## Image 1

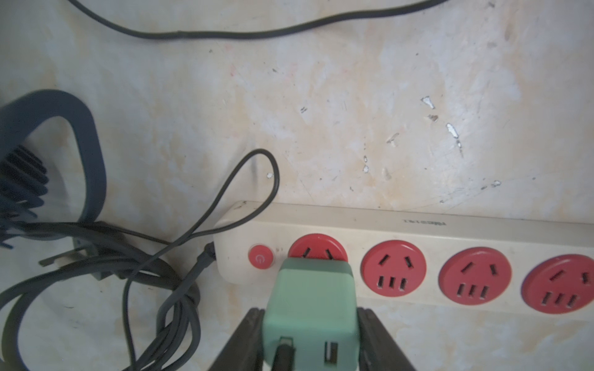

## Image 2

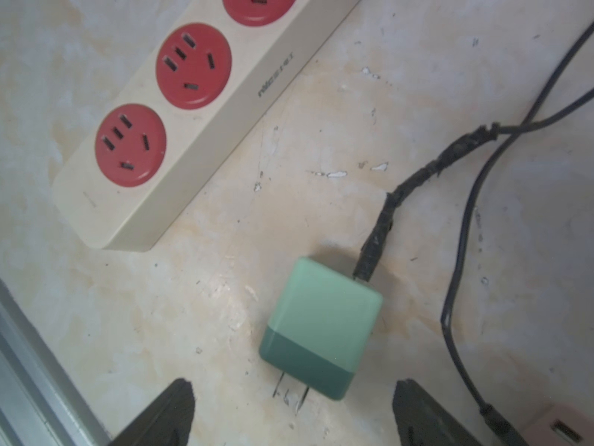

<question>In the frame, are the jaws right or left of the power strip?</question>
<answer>right</answer>
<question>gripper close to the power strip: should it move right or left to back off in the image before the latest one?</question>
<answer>left</answer>
